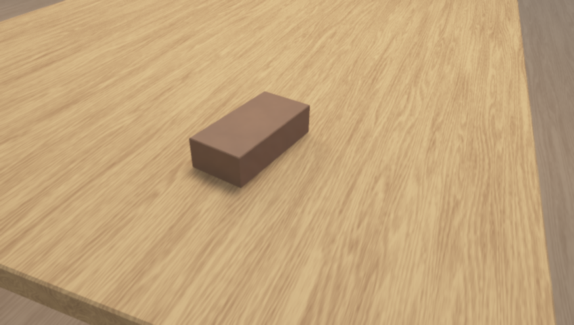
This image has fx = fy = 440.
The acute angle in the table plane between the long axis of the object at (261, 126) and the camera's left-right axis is 57°.
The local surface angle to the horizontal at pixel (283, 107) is 0°.
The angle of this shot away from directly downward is 55°.
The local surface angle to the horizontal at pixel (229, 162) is 90°.
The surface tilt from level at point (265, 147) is 90°.
